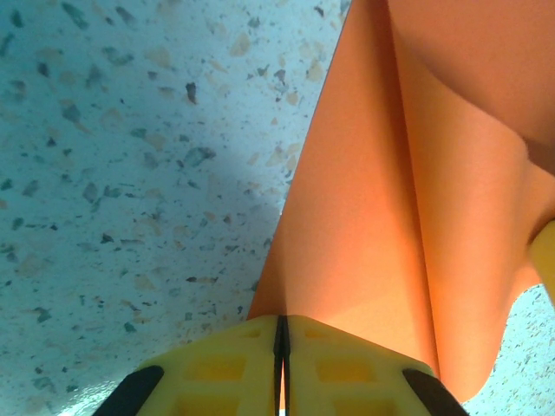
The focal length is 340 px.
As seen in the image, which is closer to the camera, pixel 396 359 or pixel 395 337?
pixel 396 359

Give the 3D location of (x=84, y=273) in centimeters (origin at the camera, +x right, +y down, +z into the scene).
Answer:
(-3.9, 1.3, 6.7)

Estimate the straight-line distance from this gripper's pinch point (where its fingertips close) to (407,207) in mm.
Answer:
49

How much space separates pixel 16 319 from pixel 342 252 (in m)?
0.074

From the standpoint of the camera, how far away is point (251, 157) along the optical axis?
7.1cm

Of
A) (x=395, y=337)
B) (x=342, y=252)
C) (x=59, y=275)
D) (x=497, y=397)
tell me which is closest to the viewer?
(x=59, y=275)

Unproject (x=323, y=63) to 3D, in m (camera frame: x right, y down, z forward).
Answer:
(0.010, -0.030, 0.069)

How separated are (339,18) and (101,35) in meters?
0.044

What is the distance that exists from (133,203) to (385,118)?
0.195 feet

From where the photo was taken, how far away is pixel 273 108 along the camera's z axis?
69 millimetres

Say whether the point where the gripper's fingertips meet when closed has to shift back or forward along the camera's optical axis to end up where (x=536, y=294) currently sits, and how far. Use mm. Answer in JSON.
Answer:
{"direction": "forward", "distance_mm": 52}

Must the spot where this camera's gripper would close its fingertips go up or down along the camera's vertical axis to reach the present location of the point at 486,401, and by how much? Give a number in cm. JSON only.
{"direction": "down", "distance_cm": 6.4}

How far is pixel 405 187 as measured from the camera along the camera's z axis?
91 mm

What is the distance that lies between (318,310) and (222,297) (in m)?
0.030

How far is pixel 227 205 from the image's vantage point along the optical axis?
0.073 m

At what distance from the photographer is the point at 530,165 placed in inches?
4.16

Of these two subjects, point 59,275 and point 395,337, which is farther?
point 395,337

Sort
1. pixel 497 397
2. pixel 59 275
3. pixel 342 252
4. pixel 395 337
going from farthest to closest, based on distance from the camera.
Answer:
pixel 497 397 > pixel 395 337 > pixel 342 252 > pixel 59 275

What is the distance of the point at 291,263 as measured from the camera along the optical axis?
8.6 centimetres

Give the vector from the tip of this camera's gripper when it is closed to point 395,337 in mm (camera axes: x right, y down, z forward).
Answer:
(39, 11, 23)

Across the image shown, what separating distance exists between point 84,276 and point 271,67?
5.6cm

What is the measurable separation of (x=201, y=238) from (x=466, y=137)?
0.232 ft

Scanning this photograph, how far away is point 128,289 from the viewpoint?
0.236ft

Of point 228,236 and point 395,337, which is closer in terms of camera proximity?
point 228,236

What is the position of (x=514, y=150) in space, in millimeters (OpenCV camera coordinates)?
(69, -17, 98)

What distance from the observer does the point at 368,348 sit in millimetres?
70

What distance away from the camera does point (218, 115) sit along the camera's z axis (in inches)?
2.57
